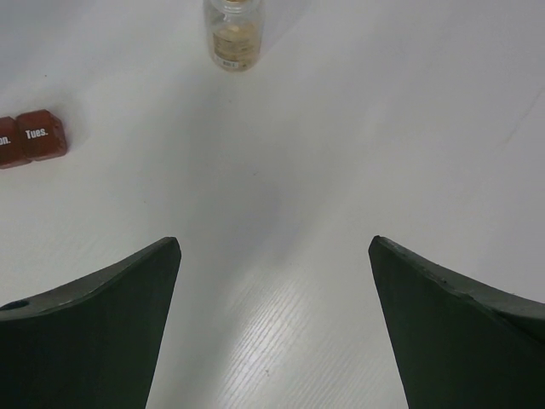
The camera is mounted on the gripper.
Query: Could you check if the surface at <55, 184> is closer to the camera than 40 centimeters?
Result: Yes.
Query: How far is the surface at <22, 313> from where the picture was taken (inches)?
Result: The camera is 2.7 inches from the surface at <22, 313>.
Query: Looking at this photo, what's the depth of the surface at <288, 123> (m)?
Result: 0.326 meters.
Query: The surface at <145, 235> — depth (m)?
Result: It's 0.300 meters away.
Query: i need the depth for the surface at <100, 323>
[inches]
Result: Approximately 3.3 inches.
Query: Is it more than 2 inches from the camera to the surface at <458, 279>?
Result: Yes.
